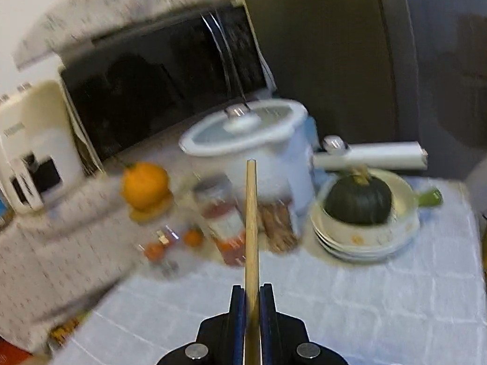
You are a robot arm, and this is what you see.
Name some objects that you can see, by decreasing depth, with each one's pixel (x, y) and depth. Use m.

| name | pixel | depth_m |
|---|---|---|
| orange pumpkin | [194, 238] | 0.532 |
| black microwave oven | [132, 86] | 0.517 |
| glass jar | [278, 219] | 0.434 |
| orange pumpkin | [145, 184] | 0.419 |
| white plastic roll | [407, 155] | 0.416 |
| glass jar | [214, 197] | 0.405 |
| dark green pumpkin | [361, 198] | 0.367 |

